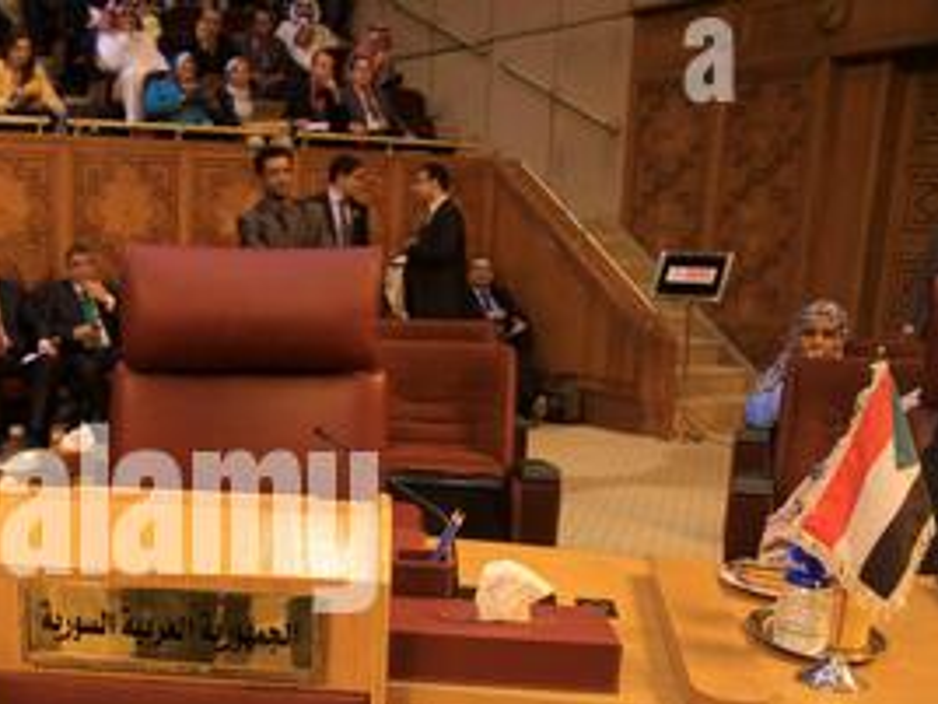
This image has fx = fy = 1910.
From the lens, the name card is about 7.8 feet away.
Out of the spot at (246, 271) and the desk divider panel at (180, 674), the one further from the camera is the spot at (246, 271).
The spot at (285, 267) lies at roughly 13.1 feet from the camera.
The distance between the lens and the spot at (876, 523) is 8.1 feet.
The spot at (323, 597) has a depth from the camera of 7.6 feet.
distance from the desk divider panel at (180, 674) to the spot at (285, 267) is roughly 5.9 feet
